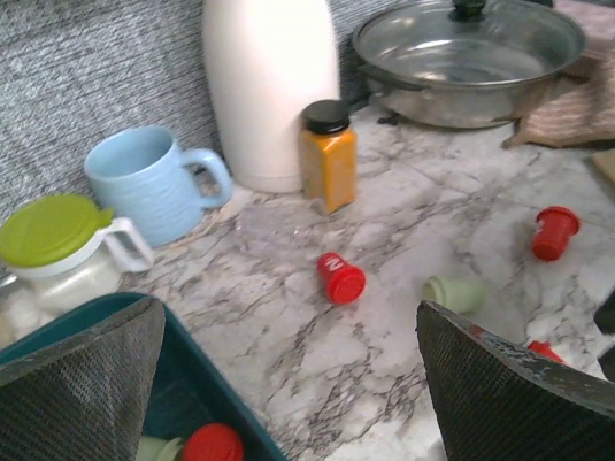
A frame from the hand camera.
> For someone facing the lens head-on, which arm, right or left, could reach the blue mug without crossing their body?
right
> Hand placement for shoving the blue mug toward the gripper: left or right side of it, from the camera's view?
left
